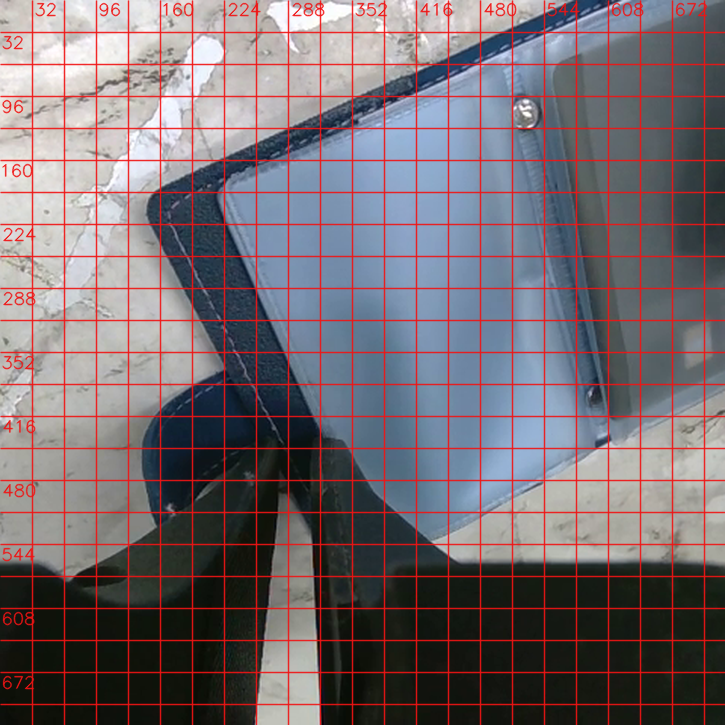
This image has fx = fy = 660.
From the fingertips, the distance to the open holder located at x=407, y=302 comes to 4cm.
